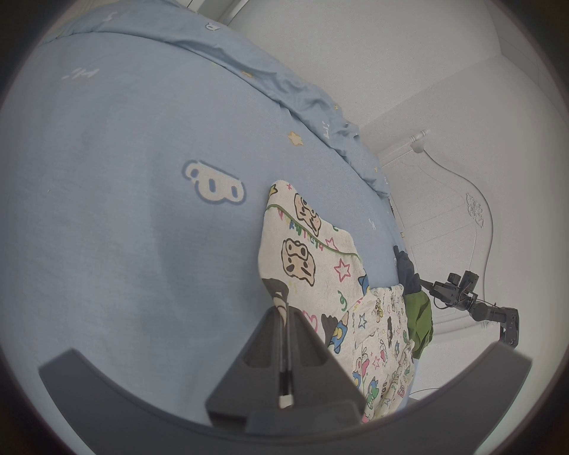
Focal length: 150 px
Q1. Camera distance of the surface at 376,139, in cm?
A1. 124cm

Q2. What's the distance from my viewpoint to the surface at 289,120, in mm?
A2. 272mm

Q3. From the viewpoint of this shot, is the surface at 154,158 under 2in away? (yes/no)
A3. no

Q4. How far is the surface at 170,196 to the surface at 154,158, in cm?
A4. 3cm

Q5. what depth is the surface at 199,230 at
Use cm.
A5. 9cm

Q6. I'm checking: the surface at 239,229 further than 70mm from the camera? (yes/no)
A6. yes

